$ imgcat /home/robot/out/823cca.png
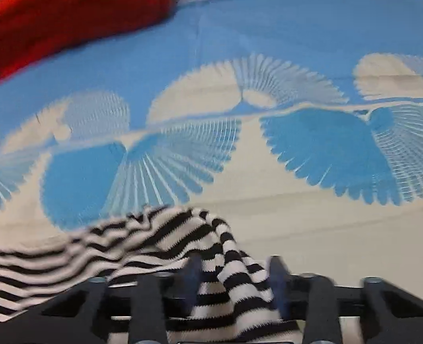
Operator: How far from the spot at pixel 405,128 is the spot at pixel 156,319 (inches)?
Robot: 14.0 inches
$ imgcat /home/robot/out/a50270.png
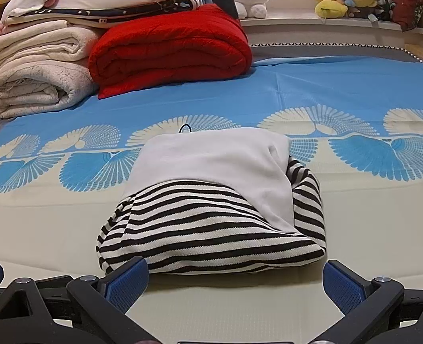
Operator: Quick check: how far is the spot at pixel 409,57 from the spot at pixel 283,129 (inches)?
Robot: 37.6 inches
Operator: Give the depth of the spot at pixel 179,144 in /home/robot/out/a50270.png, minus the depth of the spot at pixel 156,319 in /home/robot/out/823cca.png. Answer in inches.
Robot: 15.3 inches
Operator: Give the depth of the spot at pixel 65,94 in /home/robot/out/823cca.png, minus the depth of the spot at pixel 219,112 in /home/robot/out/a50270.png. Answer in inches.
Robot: -9.2 inches
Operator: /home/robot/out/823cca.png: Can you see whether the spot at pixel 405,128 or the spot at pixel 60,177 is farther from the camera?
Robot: The spot at pixel 60,177
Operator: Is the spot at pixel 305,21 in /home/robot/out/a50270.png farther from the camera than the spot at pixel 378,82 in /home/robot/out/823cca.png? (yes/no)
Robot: Yes
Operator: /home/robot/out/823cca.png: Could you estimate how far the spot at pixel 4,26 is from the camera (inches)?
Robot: 23.7 inches
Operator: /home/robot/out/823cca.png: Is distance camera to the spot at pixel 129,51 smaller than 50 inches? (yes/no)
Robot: Yes
